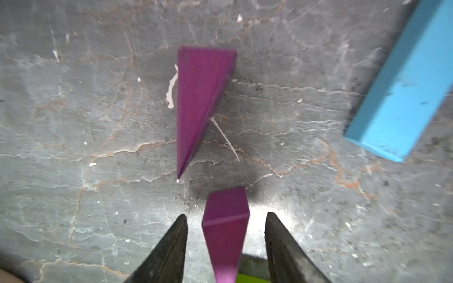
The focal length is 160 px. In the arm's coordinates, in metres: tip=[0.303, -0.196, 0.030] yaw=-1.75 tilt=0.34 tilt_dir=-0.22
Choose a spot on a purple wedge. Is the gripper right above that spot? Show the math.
Purple wedge: at (225, 233)
Going straight down, the gripper lands at: (226, 224)
Error right in the picture ≈ 0.000 m
Error up in the picture ≈ 0.007 m, after correcting for the viewing angle (in raw pixels, the point is below the landing spot)
Picture right, in the arm's axes = (cos(yaw), sin(yaw)) = (cos(-1.75), sin(-1.75)) = (-0.178, -0.984)
Picture up, in the arm's axes = (-sin(yaw), cos(yaw)) = (0.984, -0.178)
Move = error right × picture right + error up × picture up = 0.000 × (-0.178, -0.984) + 0.007 × (0.984, -0.178) = (0.007, -0.001) m
Goal = tip + move = (0.303, -0.196) + (0.007, -0.001) = (0.310, -0.197) m
Distance to move = √(0.007² + (-0.001)²) = 0.007 m
Lined up (within 0.02 m)? 0.007 < 0.02, so yes
